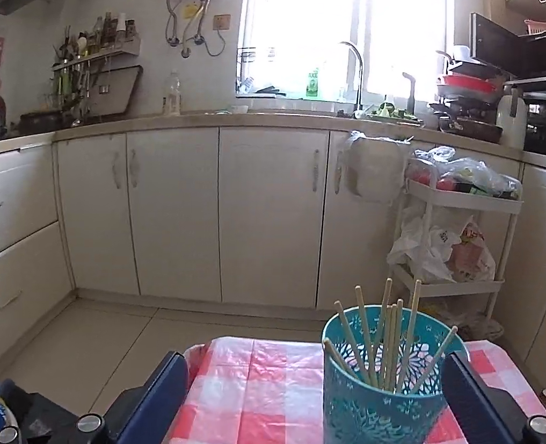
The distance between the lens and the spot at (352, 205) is 111.6 cm.
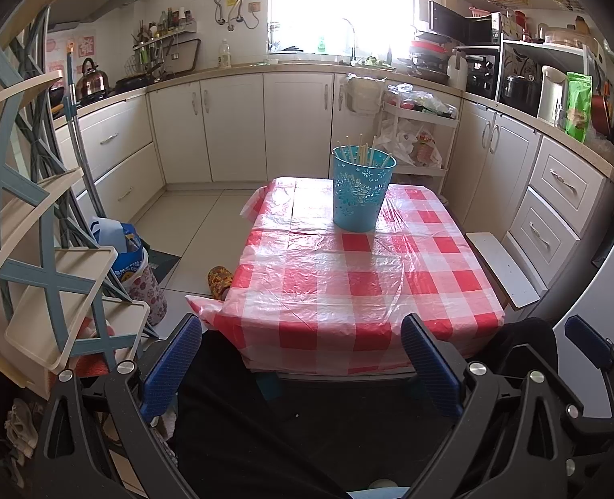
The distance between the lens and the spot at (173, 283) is 94.4 cm.
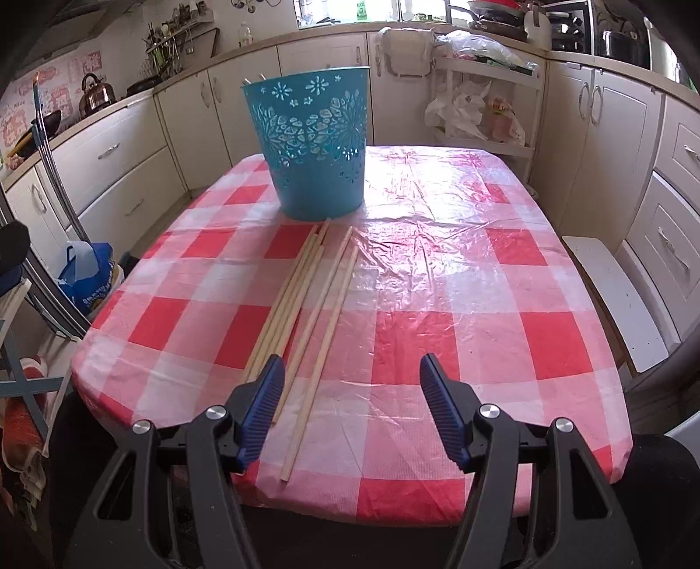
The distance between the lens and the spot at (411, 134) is 97.7 cm.
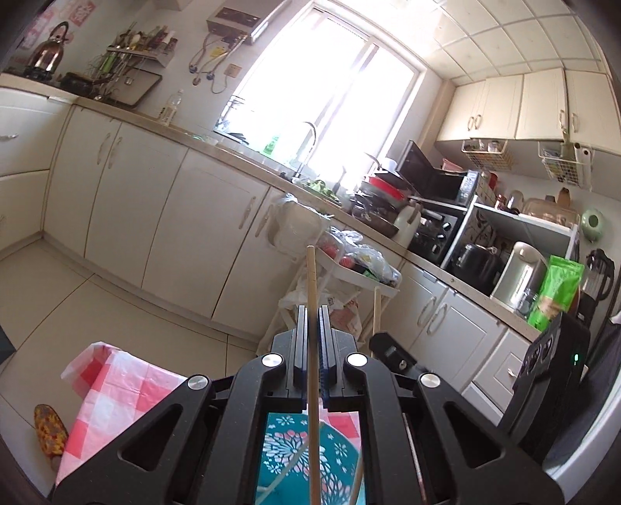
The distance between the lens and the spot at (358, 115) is 150.3 cm.
